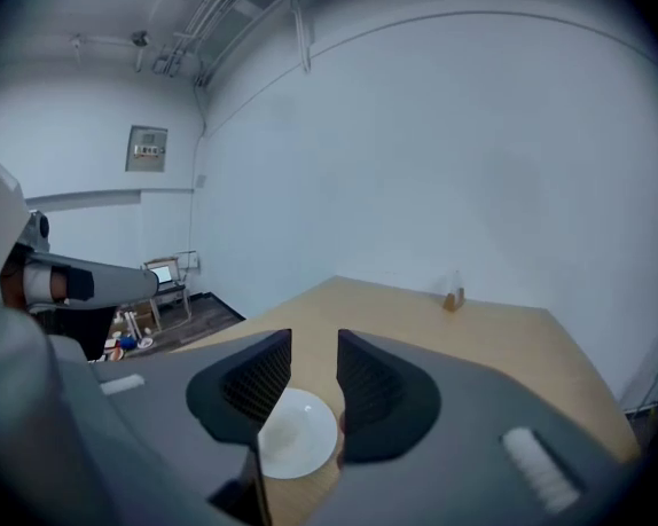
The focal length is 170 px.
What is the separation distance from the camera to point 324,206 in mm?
842

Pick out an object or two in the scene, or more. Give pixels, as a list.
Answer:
- plate (298, 433)

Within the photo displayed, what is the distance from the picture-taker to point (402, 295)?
65.1 centimetres

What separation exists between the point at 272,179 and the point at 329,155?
0.44 m

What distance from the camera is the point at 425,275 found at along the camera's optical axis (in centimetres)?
65.9

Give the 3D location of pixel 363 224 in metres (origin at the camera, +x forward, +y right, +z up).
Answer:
(0.757, 0.157, 0.173)

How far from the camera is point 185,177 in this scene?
1.45 metres

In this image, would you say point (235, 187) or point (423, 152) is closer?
point (423, 152)

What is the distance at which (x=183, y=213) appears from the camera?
1559 millimetres

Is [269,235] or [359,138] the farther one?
[269,235]

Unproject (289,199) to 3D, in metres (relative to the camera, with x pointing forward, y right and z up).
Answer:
(0.954, -0.230, 0.368)

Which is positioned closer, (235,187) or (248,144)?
(248,144)

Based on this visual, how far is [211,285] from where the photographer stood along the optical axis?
1830 mm

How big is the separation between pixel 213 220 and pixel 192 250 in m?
0.58

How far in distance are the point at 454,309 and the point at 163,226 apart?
2454mm

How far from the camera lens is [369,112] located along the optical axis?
611 millimetres

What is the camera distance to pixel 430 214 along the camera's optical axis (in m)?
0.61

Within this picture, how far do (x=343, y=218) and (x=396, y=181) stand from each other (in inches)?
11.33
